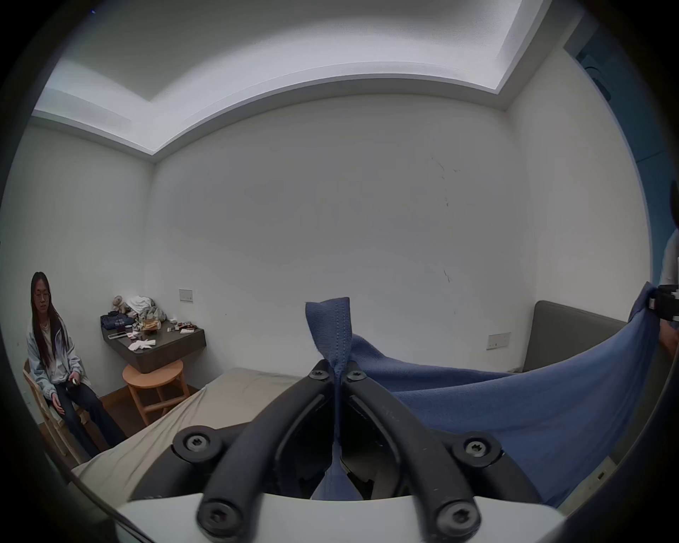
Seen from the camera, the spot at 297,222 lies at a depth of 1104 mm.
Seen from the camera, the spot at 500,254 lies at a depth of 912 mm.
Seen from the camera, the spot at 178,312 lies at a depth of 1318 mm.
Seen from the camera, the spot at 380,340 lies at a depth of 1048 mm.
